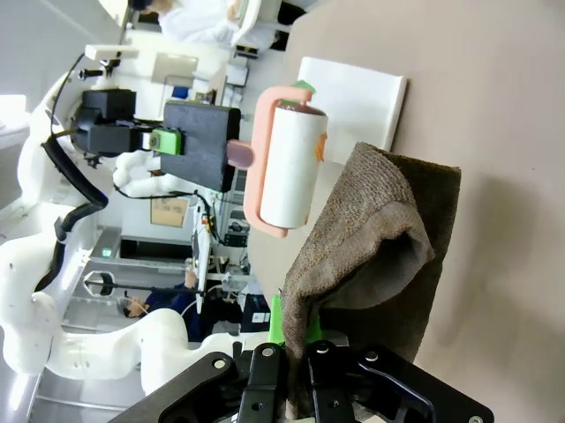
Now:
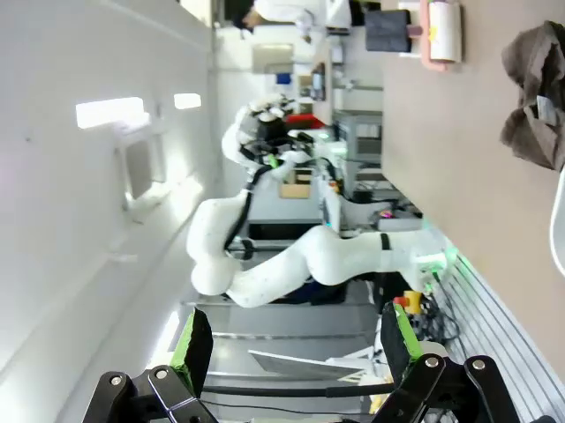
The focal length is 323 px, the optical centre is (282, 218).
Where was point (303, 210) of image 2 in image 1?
[176, 234]
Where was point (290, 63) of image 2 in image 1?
[191, 78]
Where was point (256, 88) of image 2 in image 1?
[150, 97]
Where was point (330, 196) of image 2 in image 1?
[201, 233]
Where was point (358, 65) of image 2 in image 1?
[258, 92]
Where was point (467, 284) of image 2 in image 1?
hidden
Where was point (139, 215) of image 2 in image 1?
[4, 226]
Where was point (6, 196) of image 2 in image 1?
out of view
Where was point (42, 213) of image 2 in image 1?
out of view
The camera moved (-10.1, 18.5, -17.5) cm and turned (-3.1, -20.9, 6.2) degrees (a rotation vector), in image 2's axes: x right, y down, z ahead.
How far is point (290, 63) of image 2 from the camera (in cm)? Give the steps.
Match in image 1: (191, 78)
Lens distortion: too large to triangulate
Depth ≈ 541.5 cm
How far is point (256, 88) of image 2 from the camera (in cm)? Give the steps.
Match in image 1: (150, 97)
Lens distortion: too large to triangulate
Depth ≈ 551.6 cm
